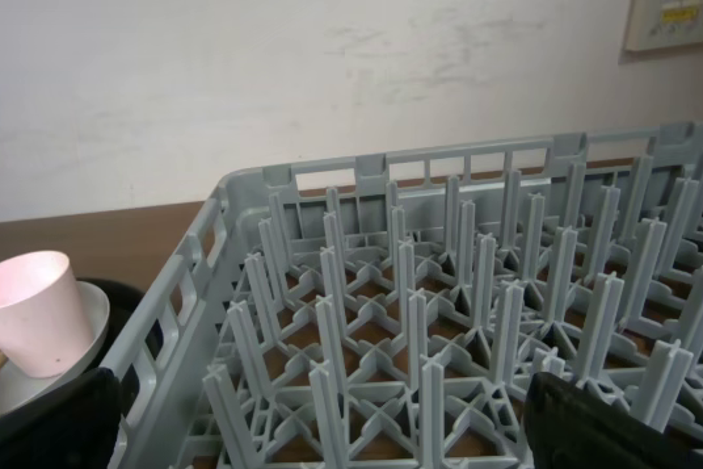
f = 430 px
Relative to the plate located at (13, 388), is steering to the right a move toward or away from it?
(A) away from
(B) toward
A
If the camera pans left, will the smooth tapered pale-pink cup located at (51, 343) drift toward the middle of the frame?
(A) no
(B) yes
B
